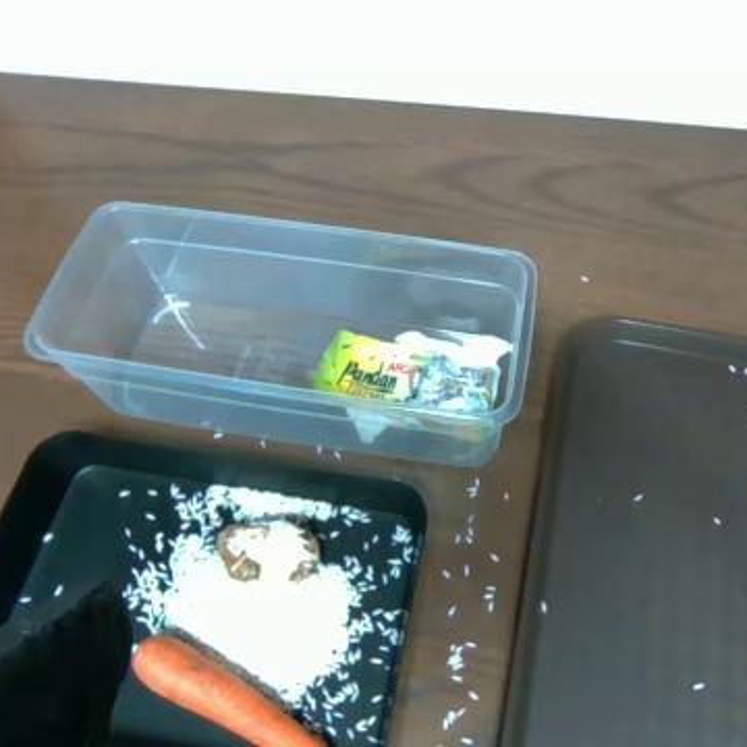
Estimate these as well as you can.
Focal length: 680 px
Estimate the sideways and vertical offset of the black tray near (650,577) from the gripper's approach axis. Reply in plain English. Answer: The in-plane displacement from the gripper axis to the black tray near (650,577) amounts to 13.2 centimeters to the right and 24.5 centimeters down.
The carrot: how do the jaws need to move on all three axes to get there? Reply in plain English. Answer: Should be 15.8 centimeters to the left, 26.0 centimeters down and 20.4 centimeters forward.
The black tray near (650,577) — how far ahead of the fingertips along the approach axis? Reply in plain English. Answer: Still 27.0 centimeters.
